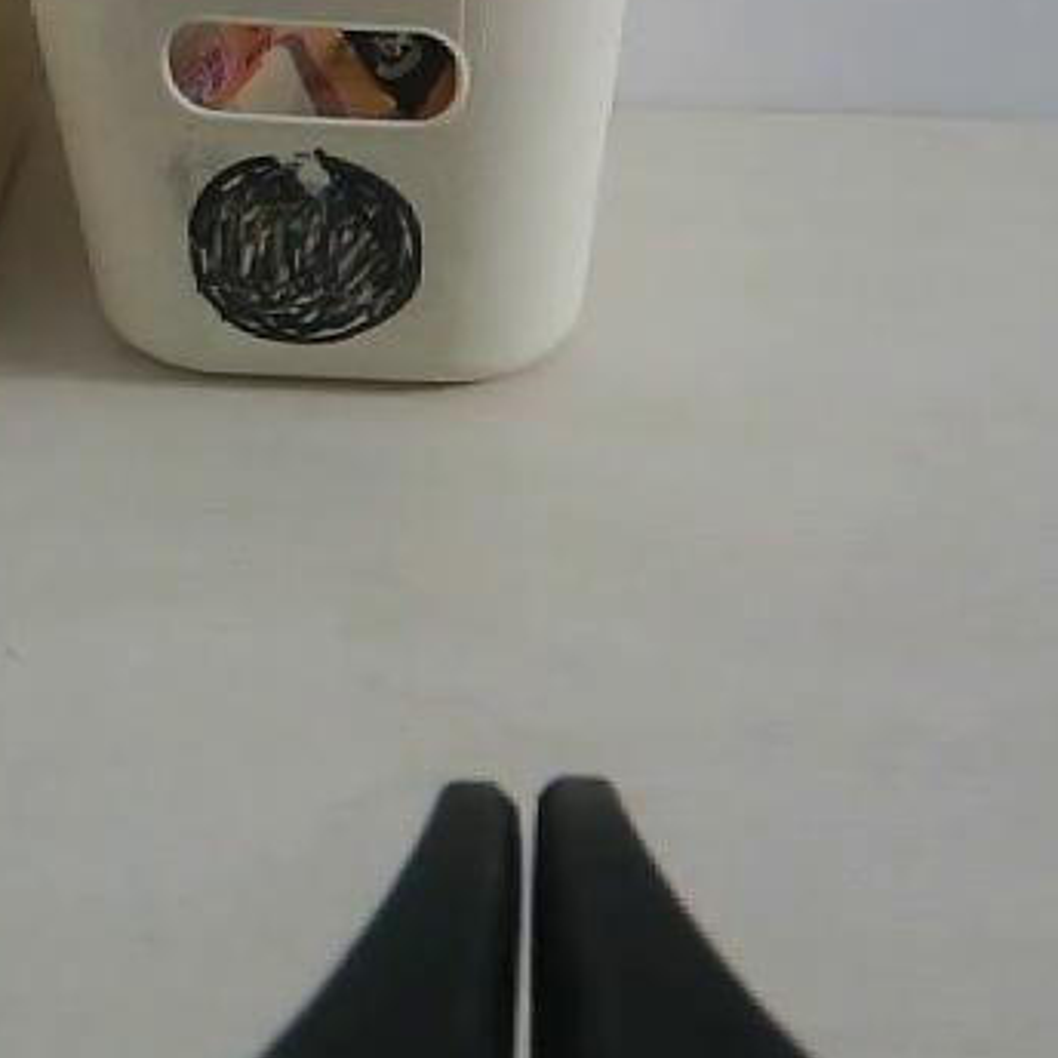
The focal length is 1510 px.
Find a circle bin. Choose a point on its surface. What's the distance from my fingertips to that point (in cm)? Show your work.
Where the fingertips would meet: at (535, 882), depth: about 12.0 cm
Circle bin: at (475, 222), depth: about 43.6 cm
Ahead = object depth - fingertip depth = 43.6 - 12.0 = 31.6 cm
Right of the fingertips: about -1.9 cm
Down from the fingertips: about -10.6 cm
Distance = sqrt(ahead^2 + right^2 + down^2) = sqrt(31.6^2 + (-1.9)^2 + (-10.6)^2) = 33.4 cm
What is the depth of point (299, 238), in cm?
43.8
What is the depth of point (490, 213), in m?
0.435
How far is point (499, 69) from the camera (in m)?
0.404
